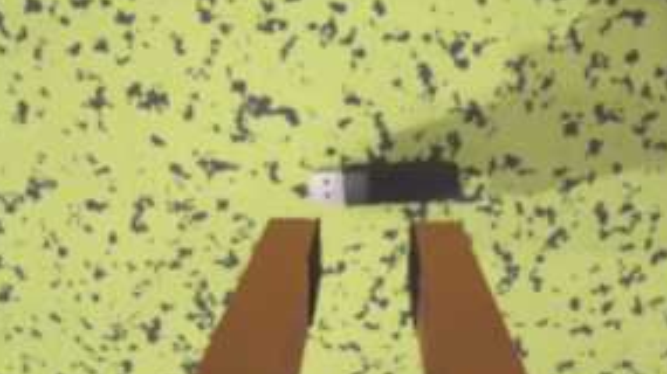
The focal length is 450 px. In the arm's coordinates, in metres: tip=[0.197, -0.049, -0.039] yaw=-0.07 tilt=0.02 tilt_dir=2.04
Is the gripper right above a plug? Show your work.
Plug: pixel (387, 183)
Spot straight below the gripper: (366, 201)
Gap right in the picture ≈ 0.008 m
Gap up in the picture ≈ 0.007 m
Picture right, in the arm's axes = (cos(yaw), sin(yaw)) = (cos(-0.07), sin(-0.07)) = (0.998, -0.070)
Picture up, in the arm's axes = (-sin(yaw), cos(yaw)) = (0.070, 0.998)
Move = gap right * picture right + gap up * picture up = 0.008 * (0.998, -0.070) + 0.007 * (0.070, 0.998) = (0.008, 0.006) m
Goal = tip + move = (0.197, -0.049) + (0.008, 0.006) = (0.205, -0.043) m
Length of the move = sqrt(0.008^2 + 0.006^2) = 0.010 m
Lined up (within 0.02 m)? 0.010 < 0.02, so yes
